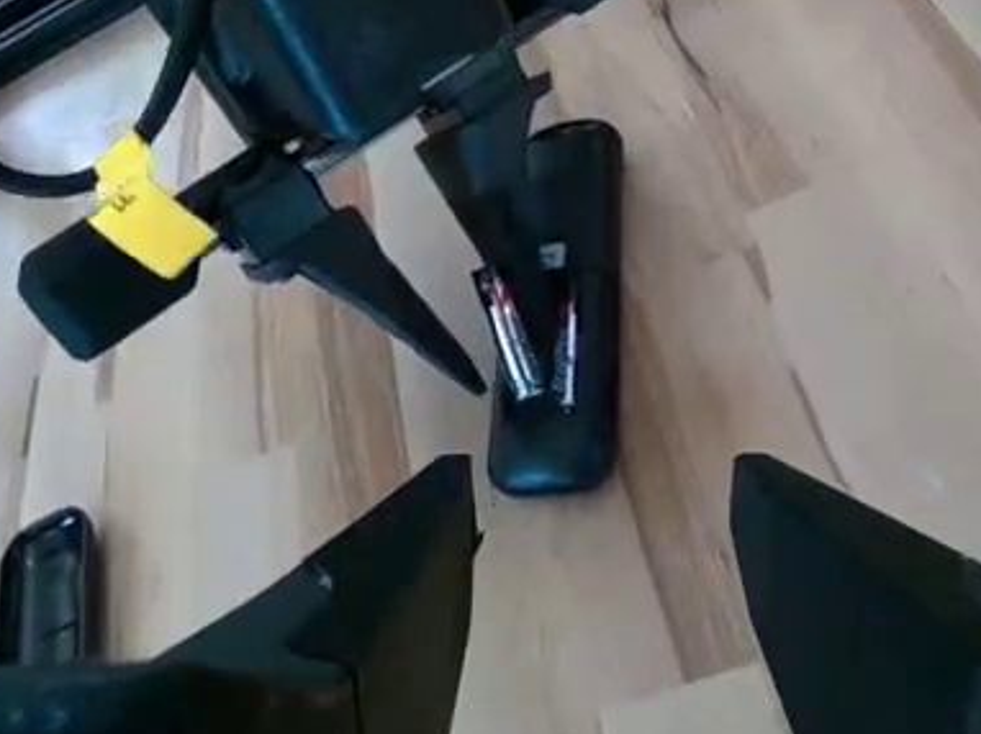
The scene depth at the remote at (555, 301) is 26.5 centimetres.
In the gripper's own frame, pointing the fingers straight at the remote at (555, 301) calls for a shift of 0.3 centimetres left and 2.4 centimetres down.
